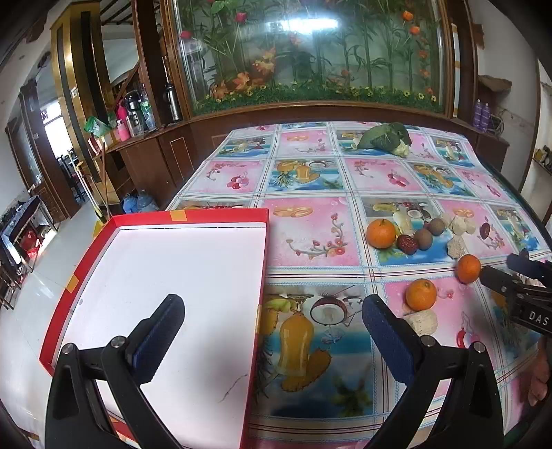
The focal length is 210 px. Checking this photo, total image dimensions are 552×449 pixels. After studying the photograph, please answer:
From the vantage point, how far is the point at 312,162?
40.9 cm

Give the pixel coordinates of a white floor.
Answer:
(51, 282)

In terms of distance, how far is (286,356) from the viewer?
156mm

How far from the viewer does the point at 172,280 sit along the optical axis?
0.215m

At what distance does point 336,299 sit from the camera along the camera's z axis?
0.189m

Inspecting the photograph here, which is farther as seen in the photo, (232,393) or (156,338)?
(232,393)

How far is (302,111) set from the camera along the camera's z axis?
1109mm

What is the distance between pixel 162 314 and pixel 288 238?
19.0 cm

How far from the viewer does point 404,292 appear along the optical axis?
7.10 inches

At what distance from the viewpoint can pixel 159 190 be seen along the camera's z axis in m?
1.469

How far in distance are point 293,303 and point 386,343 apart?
0.122m

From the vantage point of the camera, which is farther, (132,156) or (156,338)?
(132,156)

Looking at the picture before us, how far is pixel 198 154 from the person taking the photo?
140.0 cm

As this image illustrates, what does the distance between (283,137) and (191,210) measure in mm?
360

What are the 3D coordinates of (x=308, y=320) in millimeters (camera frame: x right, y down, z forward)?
(31, 77, 179)

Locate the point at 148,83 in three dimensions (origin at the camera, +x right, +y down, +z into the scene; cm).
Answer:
(-87.1, -104.5, 100.9)

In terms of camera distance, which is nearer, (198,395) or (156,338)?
(156,338)

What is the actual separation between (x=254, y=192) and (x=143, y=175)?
1475 millimetres
